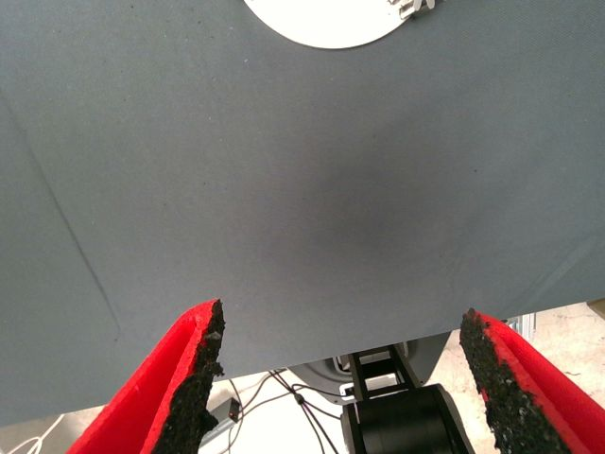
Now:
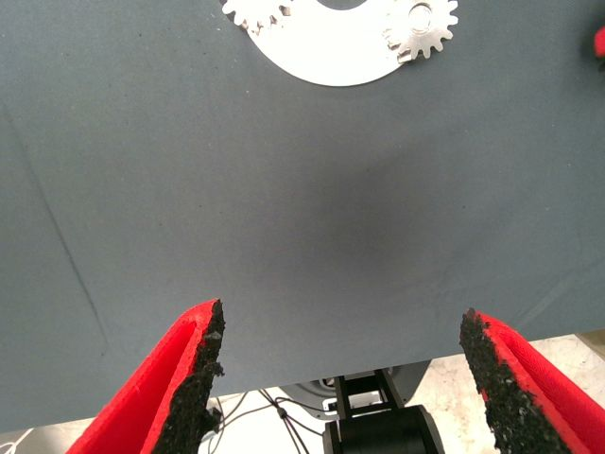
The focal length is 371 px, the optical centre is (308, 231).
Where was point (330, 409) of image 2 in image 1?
[347, 393]
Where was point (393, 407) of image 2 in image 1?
[410, 387]
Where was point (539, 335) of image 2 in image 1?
[559, 302]
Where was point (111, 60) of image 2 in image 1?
[103, 34]
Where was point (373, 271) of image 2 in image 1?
[384, 243]
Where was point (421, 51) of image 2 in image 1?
[424, 2]
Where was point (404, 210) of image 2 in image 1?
[413, 177]
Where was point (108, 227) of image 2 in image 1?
[112, 209]
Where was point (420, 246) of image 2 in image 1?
[431, 214]
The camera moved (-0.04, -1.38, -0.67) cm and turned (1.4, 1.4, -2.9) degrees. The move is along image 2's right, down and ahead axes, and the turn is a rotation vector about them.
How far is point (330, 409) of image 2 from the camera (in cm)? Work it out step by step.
Match in image 1: (347, 393)
Lens distortion: small
Corrected for the turn = (347, 393) rotated by (-1.4, -1.4, 2.9) degrees = (330, 405)
Shift in y = 405 − 409 = -4 px, too small to triangulate
Depth ≈ 109.4 cm
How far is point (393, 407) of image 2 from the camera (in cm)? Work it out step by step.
Match in image 1: (410, 387)
Lens distortion: small
Corrected for the turn = (410, 387) rotated by (-1.4, -1.4, 2.9) degrees = (393, 402)
Shift in y = 402 − 407 = -5 px, too small to triangulate
Depth ≈ 69.3 cm
